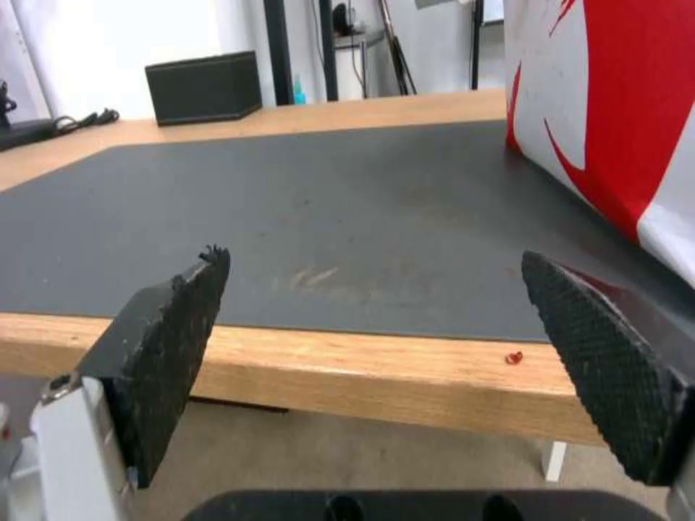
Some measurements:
[INFO] pixel column 526, row 409 distance to camera: 172 mm
[INFO] camera range to the tiny red scrap at column 515, row 358: 179 mm
[INFO] pixel column 468, row 327 distance from viewpoint: 192 mm
[INFO] which nearer pixel column 211, row 205 or pixel column 496, row 265: Pixel column 496, row 265
[INFO] pixel column 311, row 184 depth value: 378 mm
[INFO] pixel column 187, row 323 depth estimate: 97 mm
[INFO] pixel column 54, row 405 z-depth: 65 mm
